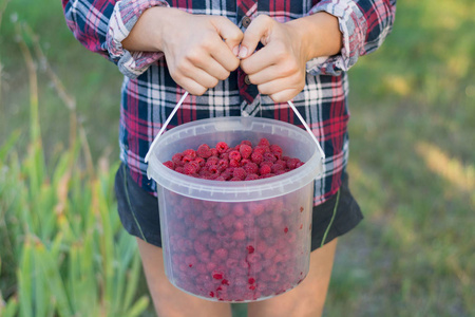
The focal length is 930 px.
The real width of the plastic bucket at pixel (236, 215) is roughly 20.4 cm.
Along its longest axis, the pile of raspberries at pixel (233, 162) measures 15.7 cm.
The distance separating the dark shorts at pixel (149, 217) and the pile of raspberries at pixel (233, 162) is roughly 19.8 cm.
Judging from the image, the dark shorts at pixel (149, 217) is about 32.1 cm long.
